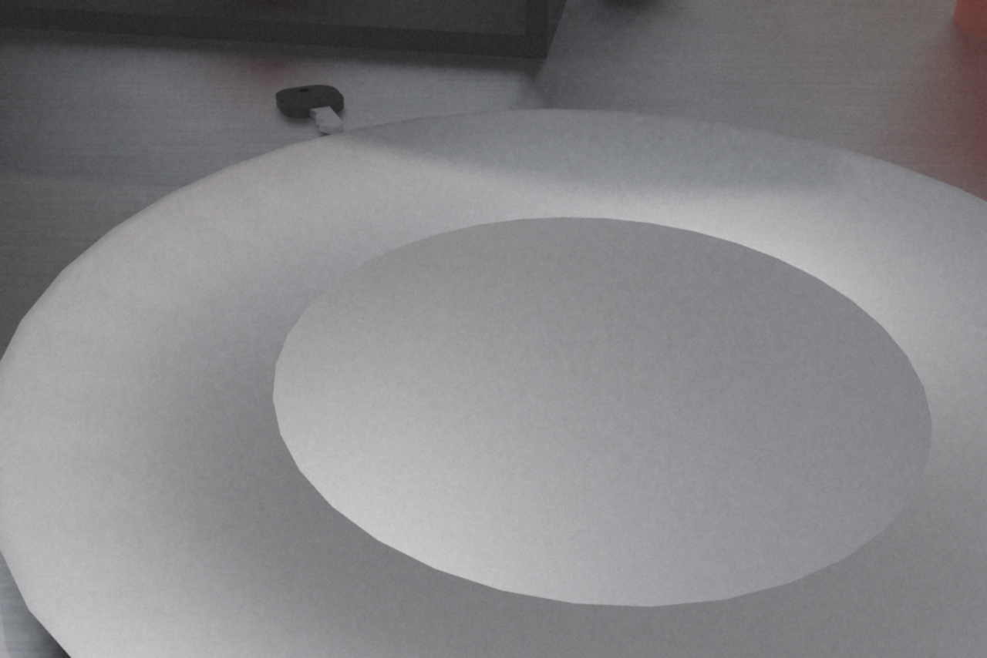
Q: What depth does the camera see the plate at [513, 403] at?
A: 208 mm
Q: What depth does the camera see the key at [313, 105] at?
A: 354 mm
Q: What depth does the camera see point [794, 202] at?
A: 276 mm
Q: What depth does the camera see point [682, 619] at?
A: 159 mm
